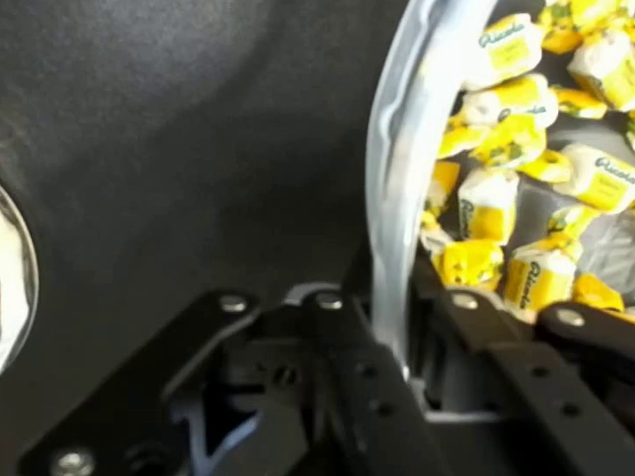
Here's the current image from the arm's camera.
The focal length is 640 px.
Point (112, 20) appears at a camera distance of 185 millimetres.
The depth of point (304, 247) is 206 millimetres.
The yellow-and-white wrapped candy at (598, 178) appears at a camera distance of 184 millimetres.
Between point (216, 305) and point (112, 117), the greater distance from the camera belongs to point (112, 117).
In this image, the depth of point (316, 239) is roughly 206 millimetres.
The distance between the camera and point (232, 135) comes out to 196 millimetres.
Straight-line distance, point (112, 117) to the yellow-and-white wrapped candy at (598, 178): 142 millimetres.
